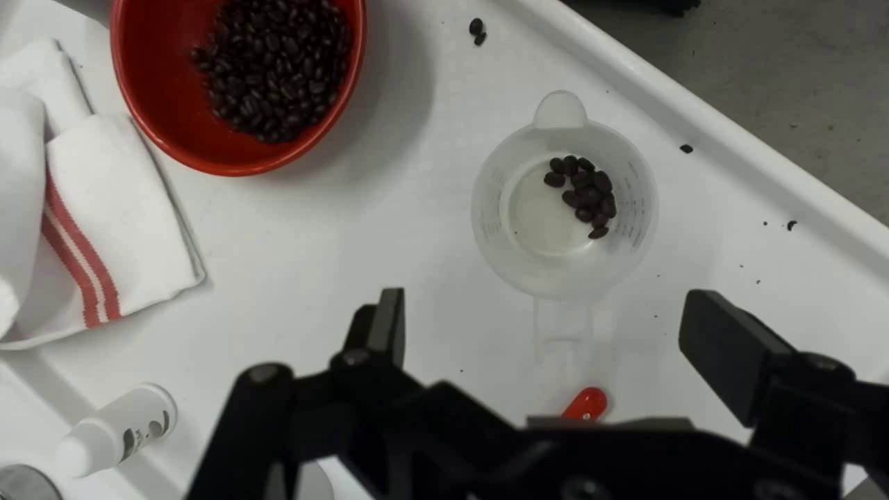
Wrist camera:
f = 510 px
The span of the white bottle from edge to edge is 4 cm.
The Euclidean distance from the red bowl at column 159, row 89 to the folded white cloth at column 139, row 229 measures 10 cm.
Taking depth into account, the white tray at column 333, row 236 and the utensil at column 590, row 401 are 20 cm apart.
